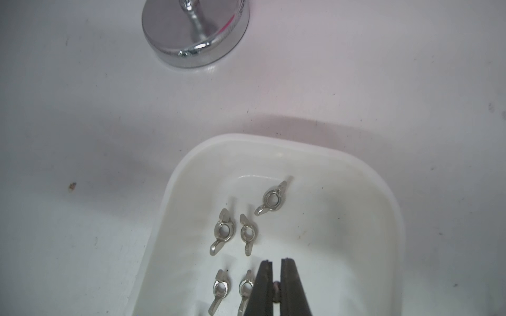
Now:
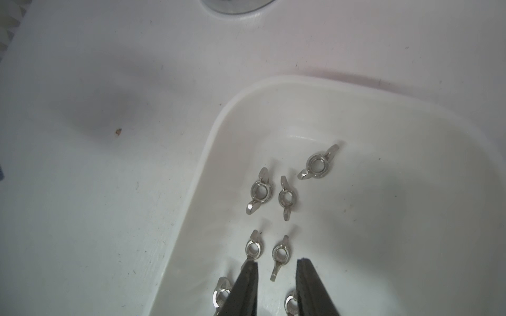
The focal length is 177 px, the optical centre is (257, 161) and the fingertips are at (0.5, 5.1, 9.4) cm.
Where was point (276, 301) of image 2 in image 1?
out of view
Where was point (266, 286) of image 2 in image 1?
out of view
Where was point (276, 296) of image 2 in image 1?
out of view
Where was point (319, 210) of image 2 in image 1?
[278, 239]
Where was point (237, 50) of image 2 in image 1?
[194, 100]
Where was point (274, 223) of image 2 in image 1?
[238, 259]
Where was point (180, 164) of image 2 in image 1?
[141, 213]
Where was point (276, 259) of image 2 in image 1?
[242, 294]
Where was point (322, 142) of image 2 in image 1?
[274, 179]
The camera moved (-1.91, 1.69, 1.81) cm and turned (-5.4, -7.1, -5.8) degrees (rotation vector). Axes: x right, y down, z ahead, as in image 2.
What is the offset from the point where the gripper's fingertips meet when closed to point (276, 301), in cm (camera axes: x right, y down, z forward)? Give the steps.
Match in image 1: out of view, so can't triangulate
Depth ≈ 13.0 cm
Right of the camera ≈ 1.4 cm
Down from the camera ≈ 9.6 cm
Offset = (right, down, depth) − fingertips = (1.4, 9.6, 13.0) − (0.5, 5.1, 9.4) = (0.9, 4.5, 3.6) cm
Would closing now pinch that exact spot? no
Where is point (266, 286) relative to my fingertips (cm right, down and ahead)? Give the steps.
Match in image 1: out of view, so can't triangulate
Depth ≈ 13.4 cm
Right of the camera ≈ 0.7 cm
Down from the camera ≈ 8.9 cm
Offset = (right, down, depth) − fingertips = (0.7, 8.9, 13.4) − (0.5, 5.1, 9.4) = (0.2, 3.8, 4.0) cm
Would closing now pinch that exact spot? no
